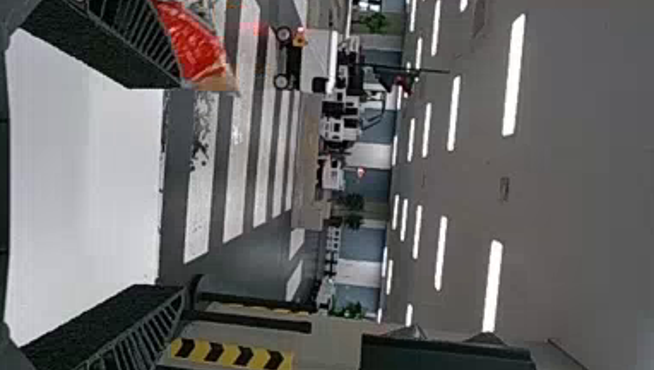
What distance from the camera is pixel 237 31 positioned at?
3044 mm

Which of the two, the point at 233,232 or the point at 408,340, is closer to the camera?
the point at 408,340

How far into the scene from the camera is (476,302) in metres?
4.479

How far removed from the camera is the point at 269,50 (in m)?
4.149

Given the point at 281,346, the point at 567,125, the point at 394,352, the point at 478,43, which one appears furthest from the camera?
the point at 478,43

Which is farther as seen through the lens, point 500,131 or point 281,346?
point 500,131

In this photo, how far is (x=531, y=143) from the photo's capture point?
11.465 feet

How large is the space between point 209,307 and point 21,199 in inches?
108.99

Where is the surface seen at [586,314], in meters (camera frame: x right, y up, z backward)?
(1.732, -0.865, -2.491)

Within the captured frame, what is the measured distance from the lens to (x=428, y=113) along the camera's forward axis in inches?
338.45

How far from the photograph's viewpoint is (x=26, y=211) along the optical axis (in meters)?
0.372

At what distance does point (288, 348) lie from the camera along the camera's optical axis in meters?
2.406

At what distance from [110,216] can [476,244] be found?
4768mm

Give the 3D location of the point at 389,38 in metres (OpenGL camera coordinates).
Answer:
(2.241, 5.264, -13.367)

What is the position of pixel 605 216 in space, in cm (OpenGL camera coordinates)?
(178.9, -20.4, -240.0)

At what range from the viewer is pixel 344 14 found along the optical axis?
33.549 feet

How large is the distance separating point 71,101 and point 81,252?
0.602 ft

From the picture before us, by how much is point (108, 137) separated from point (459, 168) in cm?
574.9

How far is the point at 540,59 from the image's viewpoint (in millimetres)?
3477

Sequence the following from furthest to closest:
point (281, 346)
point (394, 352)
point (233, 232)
1. point (233, 232)
2. point (281, 346)
3. point (394, 352)

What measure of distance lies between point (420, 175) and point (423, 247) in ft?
6.101

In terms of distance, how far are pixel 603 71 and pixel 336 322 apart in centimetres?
262.5
